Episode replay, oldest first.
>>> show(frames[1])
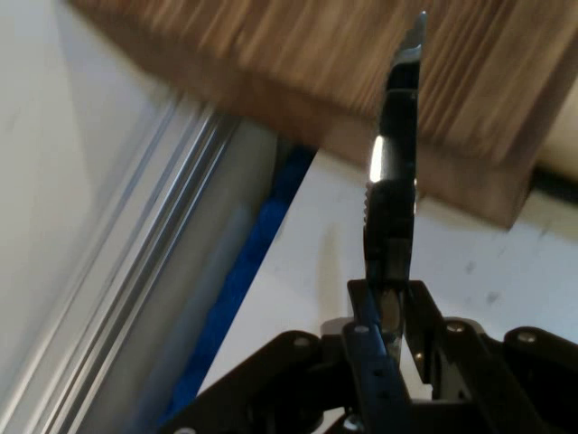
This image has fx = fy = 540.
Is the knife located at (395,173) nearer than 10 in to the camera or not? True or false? True
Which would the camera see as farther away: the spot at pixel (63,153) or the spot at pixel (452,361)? The spot at pixel (63,153)
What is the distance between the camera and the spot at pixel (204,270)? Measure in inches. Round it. 28 in
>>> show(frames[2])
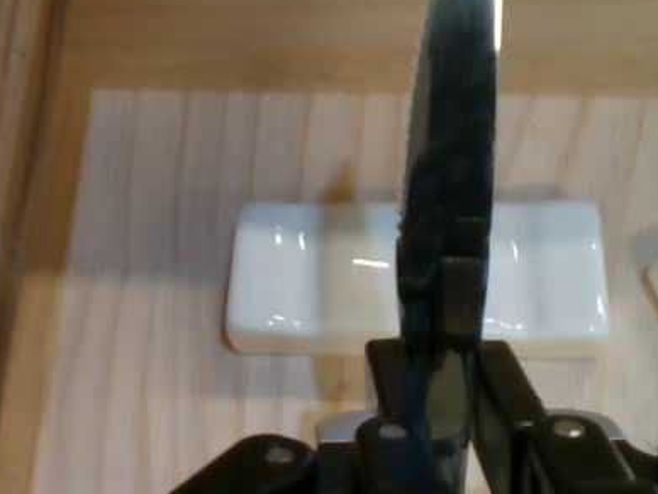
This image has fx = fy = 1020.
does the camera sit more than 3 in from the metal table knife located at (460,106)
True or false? True
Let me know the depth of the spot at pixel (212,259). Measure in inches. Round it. 13 in
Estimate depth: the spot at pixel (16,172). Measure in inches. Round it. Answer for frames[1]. 20 in
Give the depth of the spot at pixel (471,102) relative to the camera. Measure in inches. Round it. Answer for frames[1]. 13 in
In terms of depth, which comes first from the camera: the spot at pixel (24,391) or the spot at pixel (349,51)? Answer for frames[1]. The spot at pixel (349,51)
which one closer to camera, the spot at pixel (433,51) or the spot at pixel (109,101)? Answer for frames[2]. The spot at pixel (433,51)
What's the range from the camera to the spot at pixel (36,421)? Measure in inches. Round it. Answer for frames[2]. 12 in
